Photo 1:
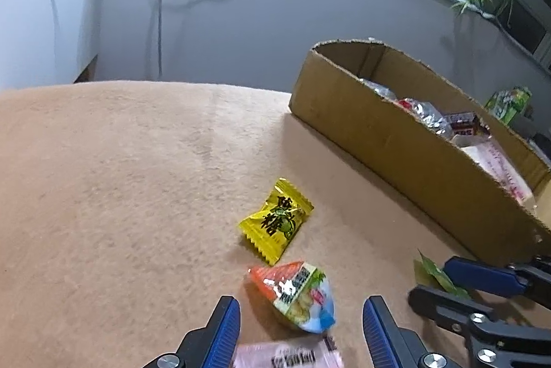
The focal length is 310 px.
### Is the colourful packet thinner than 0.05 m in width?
yes

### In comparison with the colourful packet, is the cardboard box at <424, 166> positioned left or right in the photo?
right

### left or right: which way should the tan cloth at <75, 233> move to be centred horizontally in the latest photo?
right

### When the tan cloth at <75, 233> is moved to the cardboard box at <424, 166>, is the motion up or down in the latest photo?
up

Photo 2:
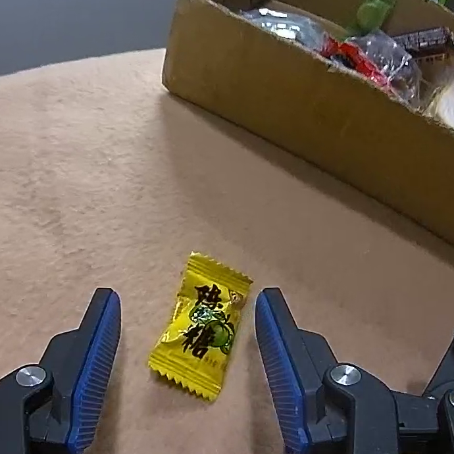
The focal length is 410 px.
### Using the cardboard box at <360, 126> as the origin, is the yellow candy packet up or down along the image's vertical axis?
down

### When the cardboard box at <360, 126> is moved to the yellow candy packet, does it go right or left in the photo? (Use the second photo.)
left

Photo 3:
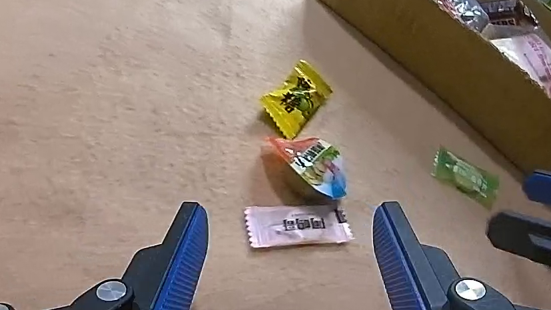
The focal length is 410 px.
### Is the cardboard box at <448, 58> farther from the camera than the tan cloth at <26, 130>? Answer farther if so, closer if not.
farther

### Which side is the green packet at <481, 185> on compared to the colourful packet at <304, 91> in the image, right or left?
right

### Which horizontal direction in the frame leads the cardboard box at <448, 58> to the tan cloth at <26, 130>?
left

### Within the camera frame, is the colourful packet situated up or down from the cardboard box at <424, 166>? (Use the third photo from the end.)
down

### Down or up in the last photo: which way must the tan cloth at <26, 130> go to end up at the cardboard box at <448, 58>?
up

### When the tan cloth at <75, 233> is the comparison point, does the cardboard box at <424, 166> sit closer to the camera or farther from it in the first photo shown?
farther

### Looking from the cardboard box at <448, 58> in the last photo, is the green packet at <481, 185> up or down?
down

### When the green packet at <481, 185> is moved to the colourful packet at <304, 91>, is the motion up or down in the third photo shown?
up

